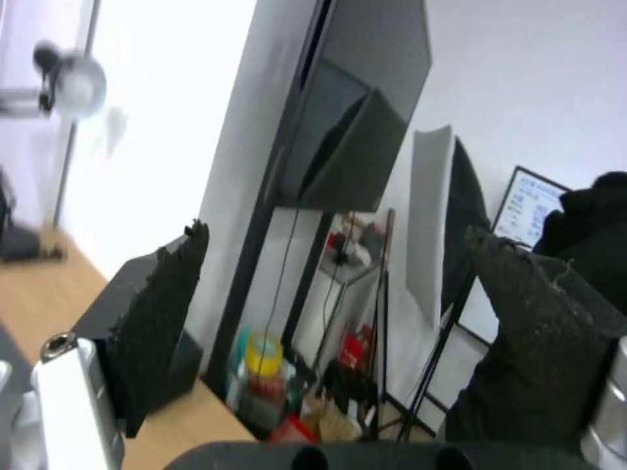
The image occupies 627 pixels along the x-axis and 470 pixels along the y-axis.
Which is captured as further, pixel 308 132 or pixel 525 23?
pixel 525 23

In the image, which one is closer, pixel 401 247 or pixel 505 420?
pixel 505 420

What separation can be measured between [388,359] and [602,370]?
8.728ft

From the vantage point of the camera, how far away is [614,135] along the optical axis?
1.959 m

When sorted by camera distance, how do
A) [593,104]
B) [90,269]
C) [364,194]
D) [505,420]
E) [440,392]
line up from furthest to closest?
[440,392] → [593,104] → [364,194] → [90,269] → [505,420]

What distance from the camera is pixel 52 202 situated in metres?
0.978

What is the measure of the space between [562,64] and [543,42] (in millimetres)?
163

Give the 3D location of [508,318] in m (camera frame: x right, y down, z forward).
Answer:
(0.063, 0.020, 0.100)

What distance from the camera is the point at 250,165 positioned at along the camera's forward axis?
34.38 inches

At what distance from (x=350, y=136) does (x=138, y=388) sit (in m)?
0.912

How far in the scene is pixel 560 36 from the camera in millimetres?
2060

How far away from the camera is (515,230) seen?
2.045 metres

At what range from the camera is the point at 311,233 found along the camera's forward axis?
1363mm

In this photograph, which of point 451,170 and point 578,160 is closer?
point 451,170

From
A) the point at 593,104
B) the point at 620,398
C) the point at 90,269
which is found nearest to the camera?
the point at 620,398

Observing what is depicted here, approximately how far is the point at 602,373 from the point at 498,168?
98.36 inches

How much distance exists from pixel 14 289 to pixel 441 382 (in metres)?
2.580

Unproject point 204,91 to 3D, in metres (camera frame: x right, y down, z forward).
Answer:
(-0.258, -0.256, 0.741)

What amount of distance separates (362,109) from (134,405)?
3.068 feet

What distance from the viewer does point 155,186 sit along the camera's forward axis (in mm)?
817

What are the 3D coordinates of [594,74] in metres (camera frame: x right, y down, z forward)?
(1.803, -0.777, 1.992)

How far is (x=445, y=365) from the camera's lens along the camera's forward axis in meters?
2.473

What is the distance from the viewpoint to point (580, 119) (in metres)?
2.023
